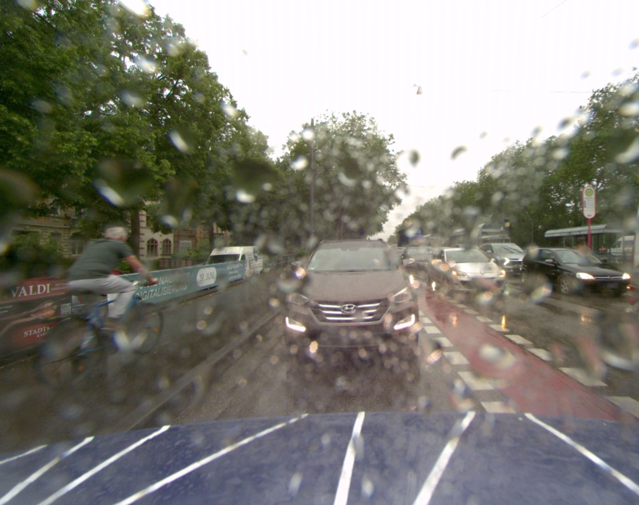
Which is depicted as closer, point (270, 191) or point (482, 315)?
point (482, 315)

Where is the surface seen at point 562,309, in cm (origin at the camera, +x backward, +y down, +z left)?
(-744, 143, -611)

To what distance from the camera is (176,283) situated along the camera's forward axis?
875 cm

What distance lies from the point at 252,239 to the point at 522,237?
57651mm

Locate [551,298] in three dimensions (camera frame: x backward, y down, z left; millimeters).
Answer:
(-8894, 1387, -6957)

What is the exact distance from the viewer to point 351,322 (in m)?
3.94

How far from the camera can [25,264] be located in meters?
21.1

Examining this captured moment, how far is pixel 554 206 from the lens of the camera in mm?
46613

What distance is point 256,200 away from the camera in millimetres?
33384

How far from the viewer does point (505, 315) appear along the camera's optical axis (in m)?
7.04

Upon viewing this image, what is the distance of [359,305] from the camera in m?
3.98

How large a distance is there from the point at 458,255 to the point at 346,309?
789 centimetres

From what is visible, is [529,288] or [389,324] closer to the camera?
[389,324]

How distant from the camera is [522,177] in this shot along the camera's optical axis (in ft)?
154

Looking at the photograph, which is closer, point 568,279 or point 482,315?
point 482,315

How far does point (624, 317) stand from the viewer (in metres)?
3.24

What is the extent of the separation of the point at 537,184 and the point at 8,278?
178ft

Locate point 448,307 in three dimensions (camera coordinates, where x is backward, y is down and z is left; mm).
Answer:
(-8299, 1477, -3472)

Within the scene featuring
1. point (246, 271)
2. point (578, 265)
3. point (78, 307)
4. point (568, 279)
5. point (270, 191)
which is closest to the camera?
point (78, 307)

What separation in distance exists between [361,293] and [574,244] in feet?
114

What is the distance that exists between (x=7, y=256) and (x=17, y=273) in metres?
1.18

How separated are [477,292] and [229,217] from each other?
24.6 meters

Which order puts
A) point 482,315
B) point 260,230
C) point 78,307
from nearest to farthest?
1. point 78,307
2. point 482,315
3. point 260,230
